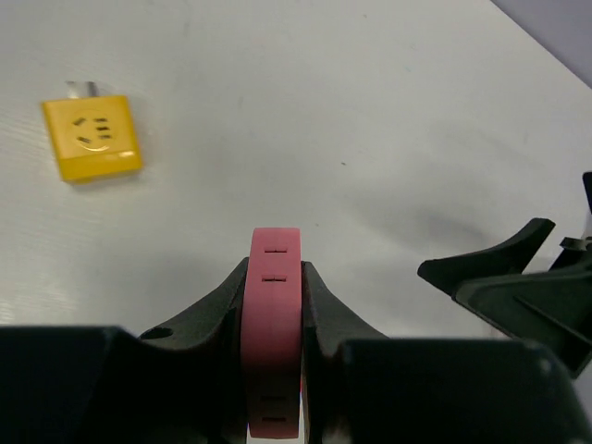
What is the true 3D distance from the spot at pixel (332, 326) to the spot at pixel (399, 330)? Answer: 45.6 centimeters
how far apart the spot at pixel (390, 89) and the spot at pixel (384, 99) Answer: 1.9 centimeters
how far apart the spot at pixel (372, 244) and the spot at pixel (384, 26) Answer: 28.3 centimeters
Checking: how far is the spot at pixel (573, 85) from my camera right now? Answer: 67.3 centimeters
